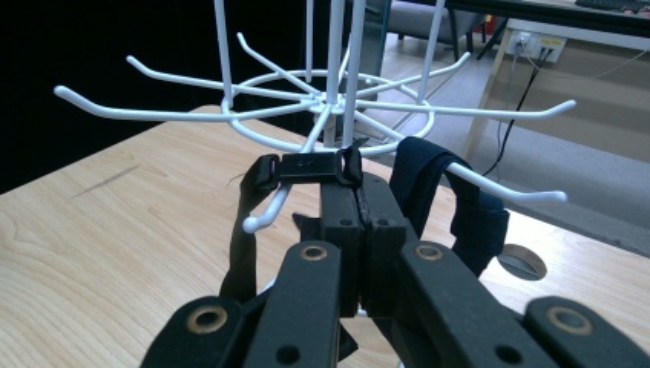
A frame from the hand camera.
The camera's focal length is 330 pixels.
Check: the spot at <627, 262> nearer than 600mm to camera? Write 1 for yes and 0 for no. 1
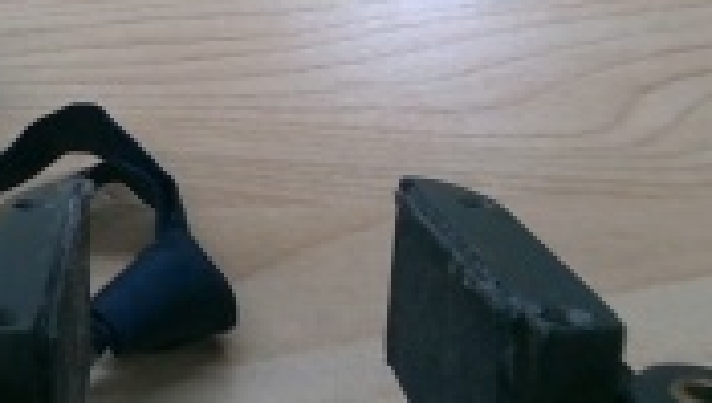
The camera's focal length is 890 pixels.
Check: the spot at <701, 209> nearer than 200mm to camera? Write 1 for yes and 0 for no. 1
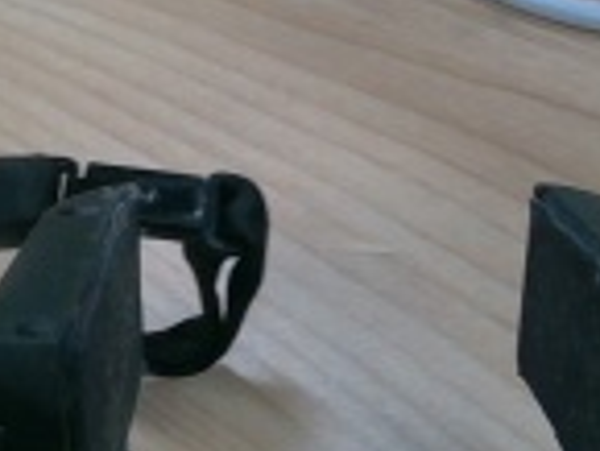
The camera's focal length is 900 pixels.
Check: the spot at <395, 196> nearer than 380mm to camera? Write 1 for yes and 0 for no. 1
